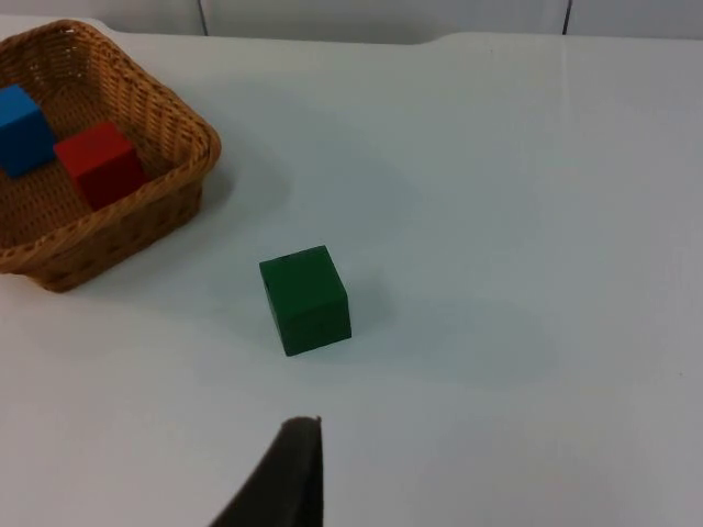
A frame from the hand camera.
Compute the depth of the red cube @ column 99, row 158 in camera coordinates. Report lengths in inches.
20.2
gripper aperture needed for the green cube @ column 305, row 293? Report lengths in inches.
1.9
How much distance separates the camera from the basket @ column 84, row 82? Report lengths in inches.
26.2
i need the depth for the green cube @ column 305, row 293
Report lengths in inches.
17.2
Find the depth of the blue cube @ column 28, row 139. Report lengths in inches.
22.6
